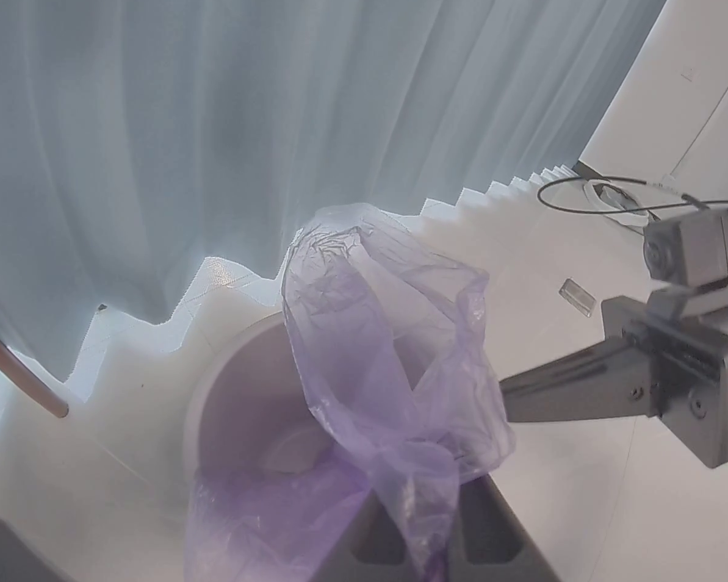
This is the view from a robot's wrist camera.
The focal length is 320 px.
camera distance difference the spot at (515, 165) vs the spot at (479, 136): 11 inches.
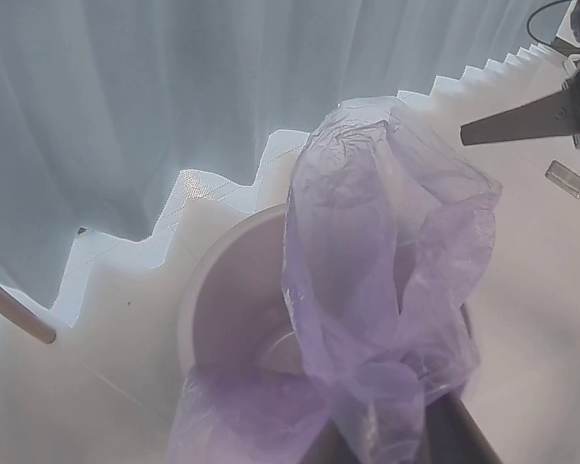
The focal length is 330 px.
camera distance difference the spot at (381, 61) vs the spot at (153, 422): 10 inches.
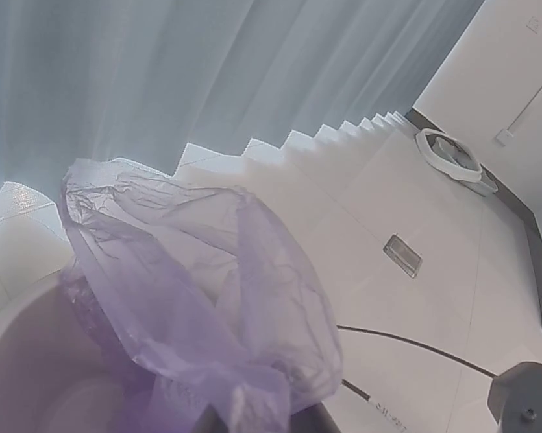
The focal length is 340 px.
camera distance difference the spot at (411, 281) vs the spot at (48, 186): 16 inches.
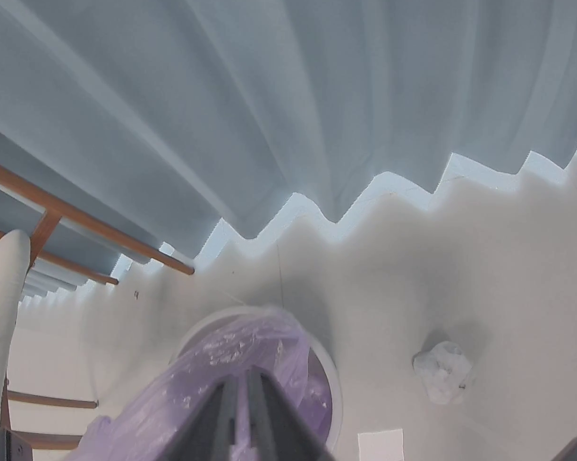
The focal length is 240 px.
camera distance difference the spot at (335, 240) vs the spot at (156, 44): 12 inches.
